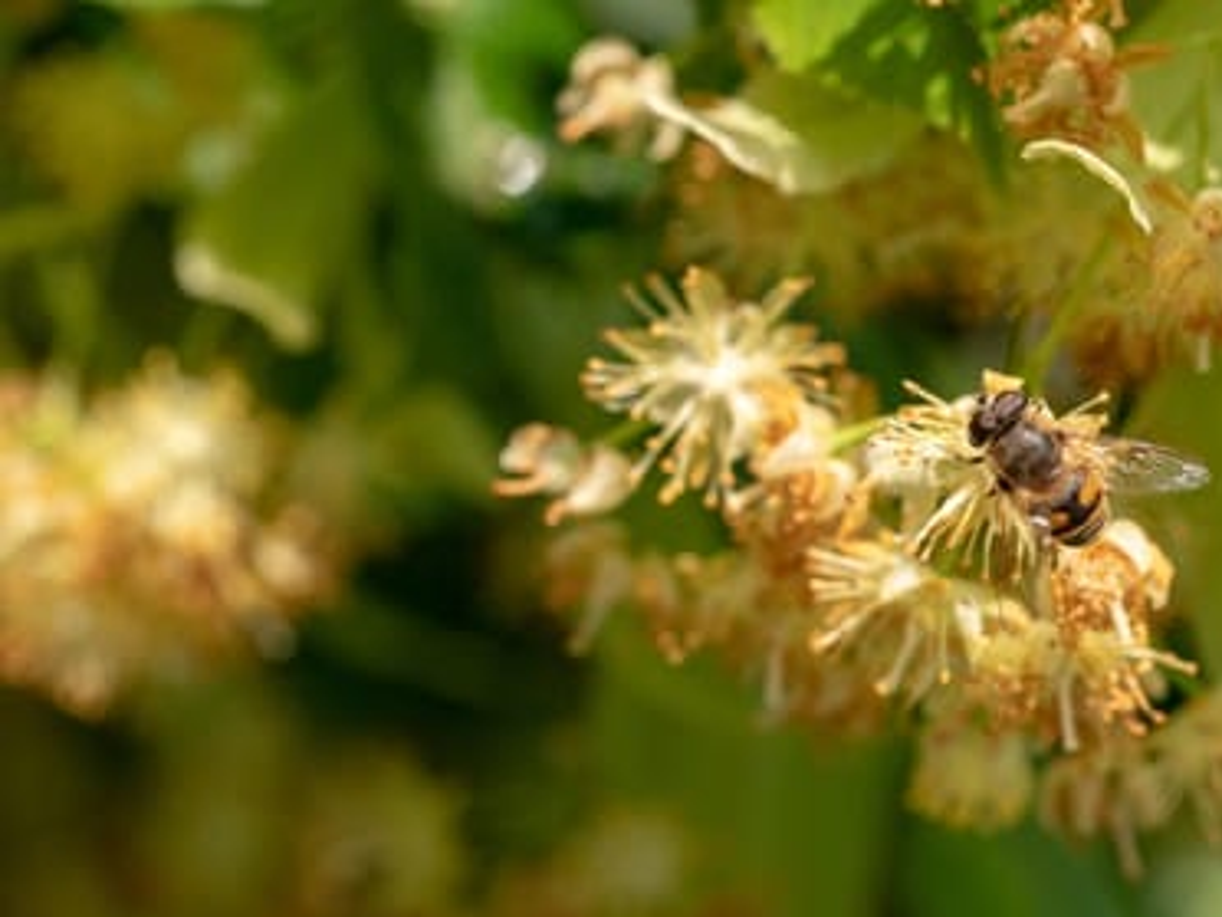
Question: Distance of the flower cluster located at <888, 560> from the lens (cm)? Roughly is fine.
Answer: 29 cm.

